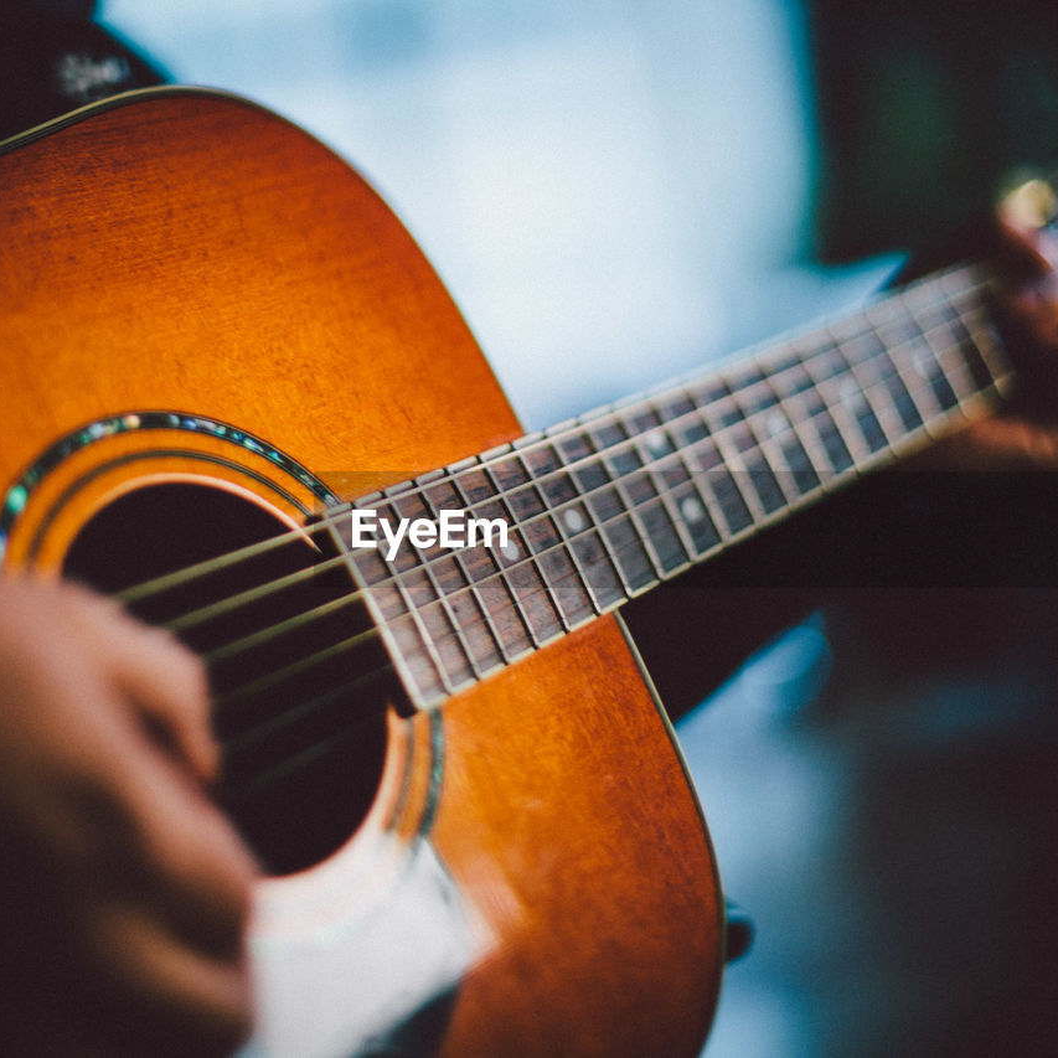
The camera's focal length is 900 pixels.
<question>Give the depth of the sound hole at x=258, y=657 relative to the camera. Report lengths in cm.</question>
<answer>about 25.5 cm</answer>
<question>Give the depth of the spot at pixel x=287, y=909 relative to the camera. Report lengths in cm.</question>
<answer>about 22.8 cm</answer>
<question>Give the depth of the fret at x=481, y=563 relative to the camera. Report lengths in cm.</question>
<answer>about 26.1 cm</answer>
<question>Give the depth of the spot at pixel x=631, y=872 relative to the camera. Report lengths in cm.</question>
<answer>about 27.2 cm</answer>
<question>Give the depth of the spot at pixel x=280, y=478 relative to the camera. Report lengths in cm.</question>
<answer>about 24.7 cm</answer>
